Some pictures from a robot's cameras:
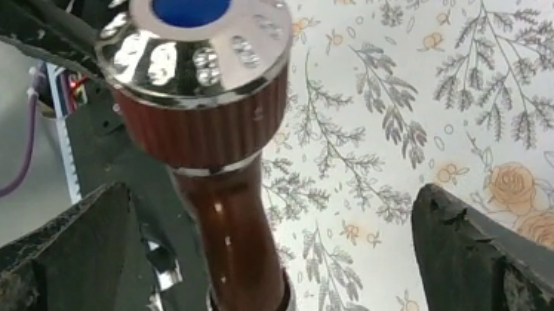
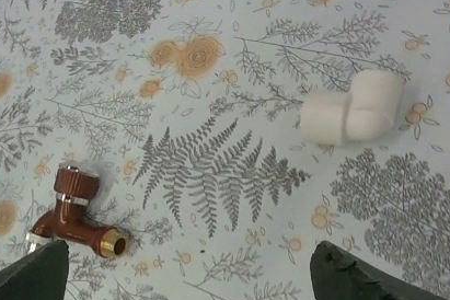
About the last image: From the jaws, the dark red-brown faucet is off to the left as seen in the photo.
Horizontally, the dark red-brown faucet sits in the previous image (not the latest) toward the left.
